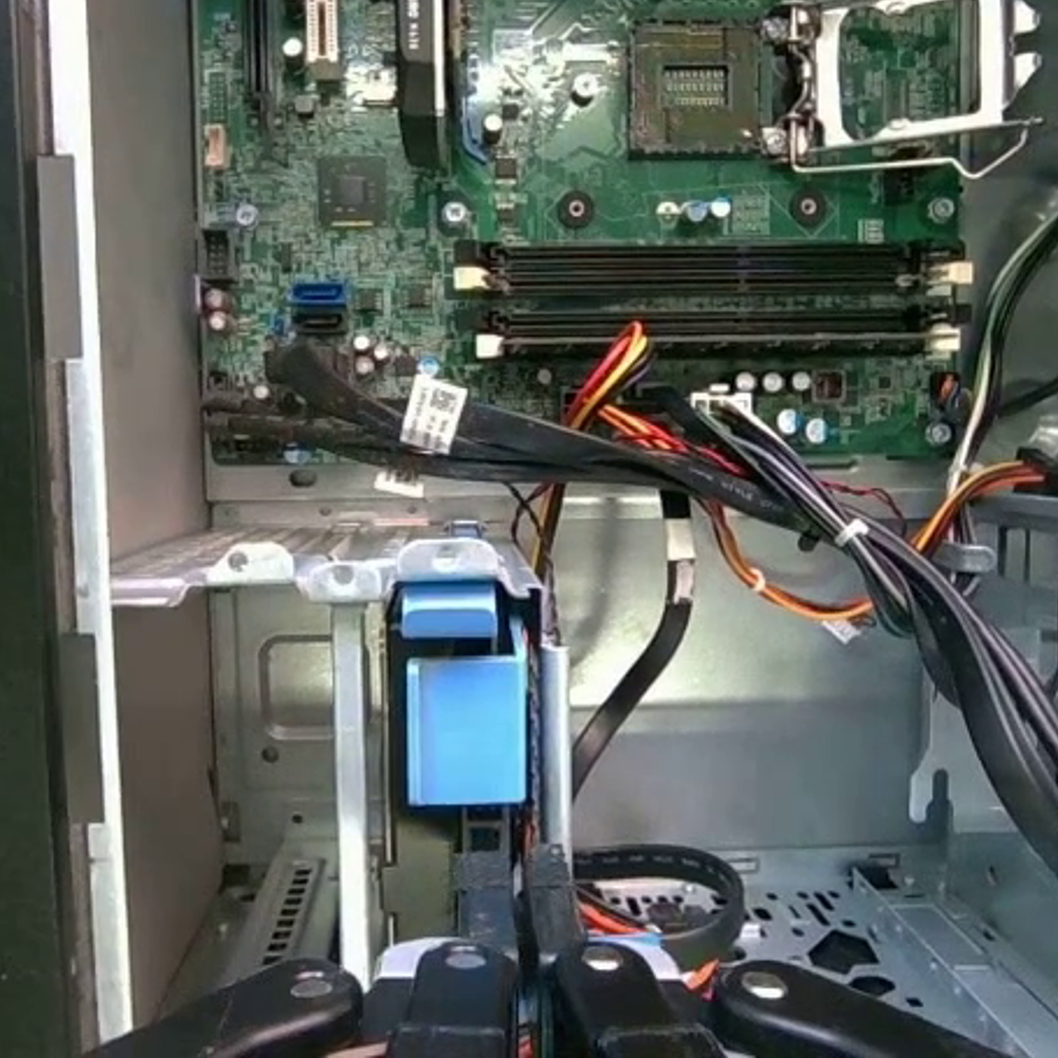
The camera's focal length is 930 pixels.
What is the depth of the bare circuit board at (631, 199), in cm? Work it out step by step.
Actual size ≈ 24.3 cm
Endpoints: (201, 199), (959, 199)
Size in the image = 959 - 201 = 758 px
Depth = focal length · actual size / size in the image = 930 · 24.3 / 758 = 29.8 cm
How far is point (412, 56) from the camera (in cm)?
22.4
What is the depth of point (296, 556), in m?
0.165
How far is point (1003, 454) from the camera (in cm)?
31.1
